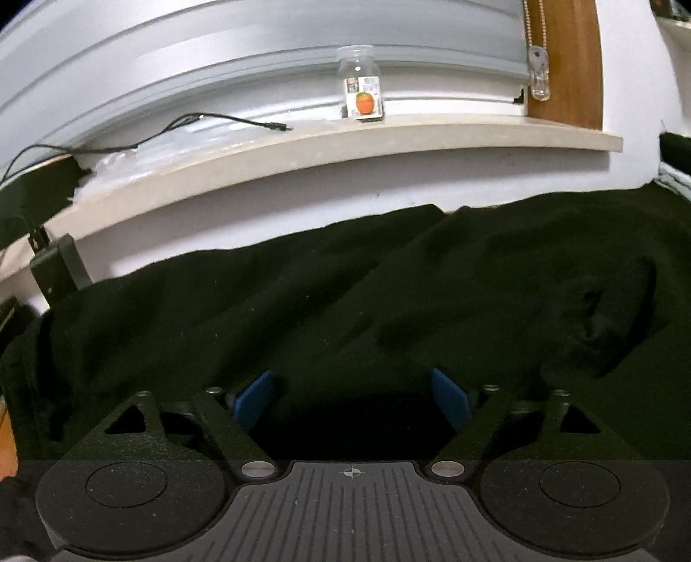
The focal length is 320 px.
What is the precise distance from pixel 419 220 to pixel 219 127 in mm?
236

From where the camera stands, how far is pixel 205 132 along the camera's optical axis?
0.954 ft

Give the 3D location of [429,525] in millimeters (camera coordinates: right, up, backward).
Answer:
(12, -37, -41)

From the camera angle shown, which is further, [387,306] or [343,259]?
[343,259]

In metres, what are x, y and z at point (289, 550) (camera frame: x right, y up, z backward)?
(-0.009, -0.037, -0.036)

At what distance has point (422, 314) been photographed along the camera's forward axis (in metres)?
0.178

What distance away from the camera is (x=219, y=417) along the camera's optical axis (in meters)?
0.079

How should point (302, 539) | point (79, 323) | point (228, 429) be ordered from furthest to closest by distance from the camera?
point (79, 323) > point (228, 429) > point (302, 539)

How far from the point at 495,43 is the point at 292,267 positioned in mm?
444

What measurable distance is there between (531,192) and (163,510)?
0.496 metres

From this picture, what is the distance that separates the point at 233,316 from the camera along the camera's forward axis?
0.583ft

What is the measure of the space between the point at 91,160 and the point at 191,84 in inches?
6.13

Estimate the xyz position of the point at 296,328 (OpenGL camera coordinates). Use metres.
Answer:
(-0.033, -0.019, -0.182)

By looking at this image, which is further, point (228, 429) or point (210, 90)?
point (210, 90)

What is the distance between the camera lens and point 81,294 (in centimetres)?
16.4

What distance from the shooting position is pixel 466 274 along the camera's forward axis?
20.7 cm

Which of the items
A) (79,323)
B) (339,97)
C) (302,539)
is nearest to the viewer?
(302,539)

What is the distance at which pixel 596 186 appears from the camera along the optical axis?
0.438 m

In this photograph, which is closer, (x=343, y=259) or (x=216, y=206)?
(x=343, y=259)

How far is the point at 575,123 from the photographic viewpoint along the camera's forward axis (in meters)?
0.348

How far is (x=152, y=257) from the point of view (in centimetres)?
28.0

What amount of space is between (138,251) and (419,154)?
31.3 cm

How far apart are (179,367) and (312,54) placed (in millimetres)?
342
